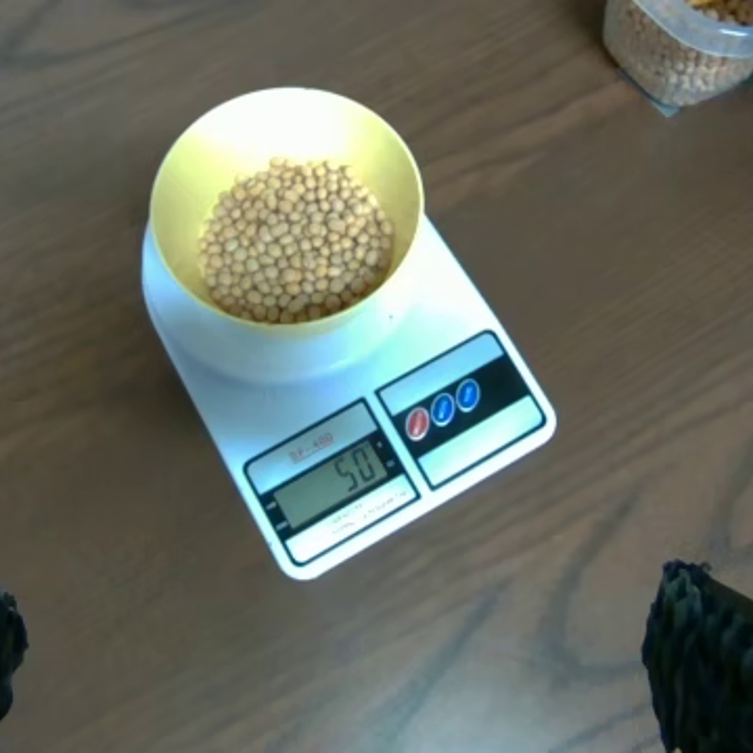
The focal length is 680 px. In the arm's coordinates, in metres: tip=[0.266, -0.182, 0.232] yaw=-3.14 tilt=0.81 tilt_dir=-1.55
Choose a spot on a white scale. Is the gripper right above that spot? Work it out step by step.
White scale: pixel (360, 438)
Spot straight below the gripper: (342, 622)
Offset right in the image ≈ 0.008 m
Offset up in the image ≈ 0.084 m
Image right, in the arm's axes = (cos(yaw), sin(yaw)) = (cos(-3.14), sin(-3.14)) = (-1.000, -0.002)
Image up, in the arm's axes = (-sin(yaw), cos(yaw)) = (0.002, -1.000)
Move = offset right * image right + offset up * image up = 0.008 * (-1.000, -0.002) + 0.084 * (0.002, -1.000) = (-0.008, -0.084) m
Target = tip + move = (0.266, -0.182) + (-0.008, -0.084) = (0.258, -0.266) m
Distance to move = sqrt((-0.008)^2 + (-0.084)^2) = 0.084 m
Lined up (within 0.02 m)? 0.084 >= 0.02, so no
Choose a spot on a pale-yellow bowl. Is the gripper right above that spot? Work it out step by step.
Pale-yellow bowl: pixel (300, 124)
Spot straight below the gripper: (342, 622)
Offset right in the image ≈ -0.021 m
Offset up in the image ≈ 0.225 m
Image right, in the arm's axes = (cos(yaw), sin(yaw)) = (cos(-3.14), sin(-3.14)) = (-1.000, -0.002)
Image up, in the arm's axes = (-sin(yaw), cos(yaw)) = (0.002, -1.000)
Move = offset right * image right + offset up * image up = -0.021 * (-1.000, -0.002) + 0.225 * (0.002, -1.000) = (0.021, -0.225) m
Target = tip + move = (0.266, -0.182) + (0.021, -0.225) = (0.287, -0.407) m
Distance to move = sqrt(0.021^2 + (-0.225)^2) = 0.226 m
Lined up (within 0.02 m)? 0.226 >= 0.02, so no
